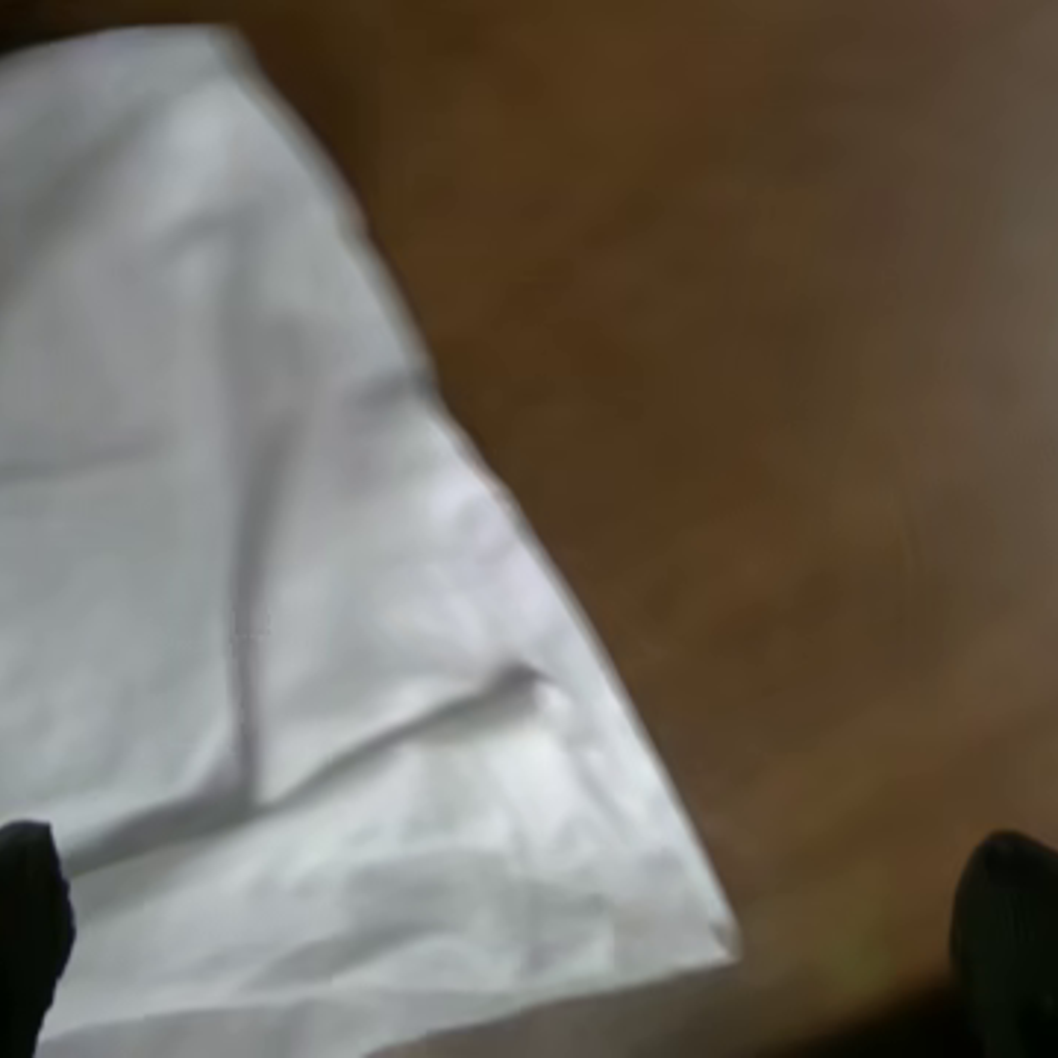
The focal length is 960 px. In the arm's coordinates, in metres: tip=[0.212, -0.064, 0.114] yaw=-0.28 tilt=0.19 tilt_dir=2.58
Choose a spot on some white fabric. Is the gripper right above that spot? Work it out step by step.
White fabric: at (60, 553)
Where the gripper would land: (620, 481)
Gap right in the picture ≈ -0.142 m
Gap up in the picture ≈ -0.029 m
Picture right, in the arm's axes = (cos(yaw), sin(yaw)) = (cos(-0.28), sin(-0.28)) = (0.961, -0.276)
Picture up, in the arm's axes = (-sin(yaw), cos(yaw)) = (0.276, 0.961)
Move = gap right · picture right + gap up · picture up = -0.142 · (0.961, -0.276) + (-0.029) · (0.276, 0.961) = (-0.144, 0.011) m
New position = tip + move = (0.212, -0.064) + (-0.144, 0.011) = (0.068, -0.053) m
Distance to move = √((-0.144)² + 0.011²) = 0.144 m
Lined up (within 0.02 m)? 0.144 ≥ 0.02, so no
